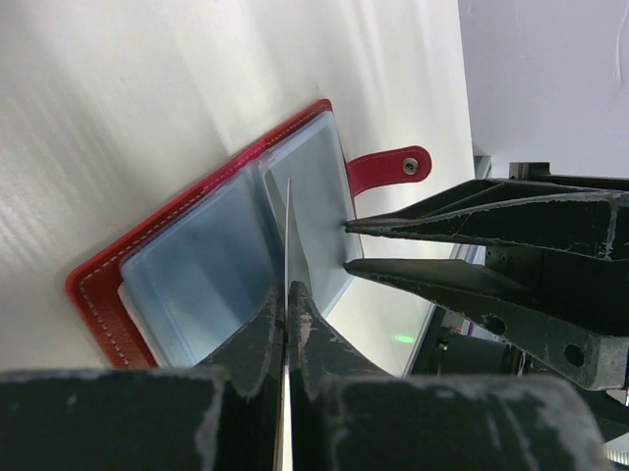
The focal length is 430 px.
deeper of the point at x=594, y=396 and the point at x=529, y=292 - the point at x=594, y=396
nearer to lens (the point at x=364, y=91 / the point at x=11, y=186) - the point at x=11, y=186
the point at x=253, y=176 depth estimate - 16.7 cm
